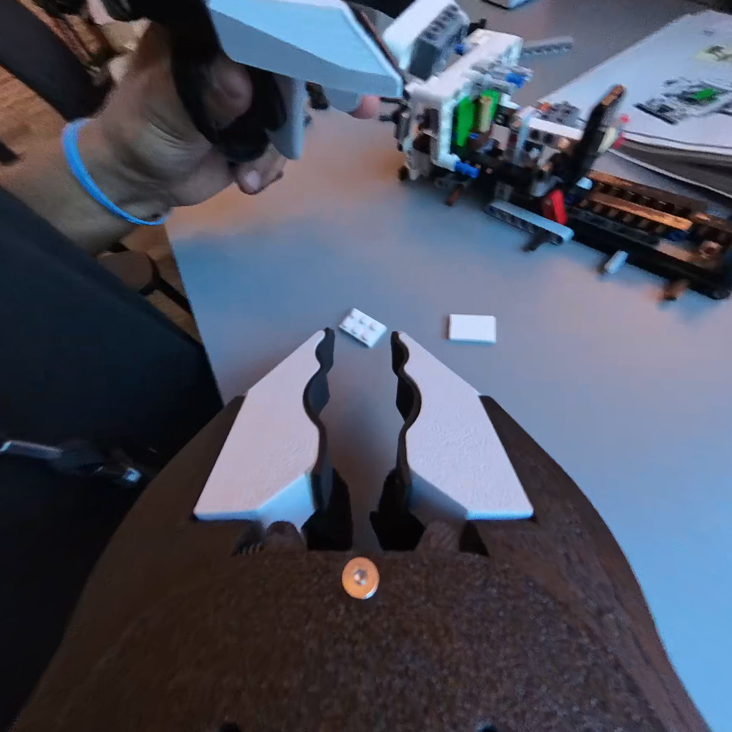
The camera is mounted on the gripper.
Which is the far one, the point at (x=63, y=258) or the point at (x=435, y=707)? The point at (x=63, y=258)
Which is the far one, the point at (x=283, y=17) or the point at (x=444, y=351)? The point at (x=444, y=351)
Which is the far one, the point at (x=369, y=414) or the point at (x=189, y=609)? The point at (x=369, y=414)
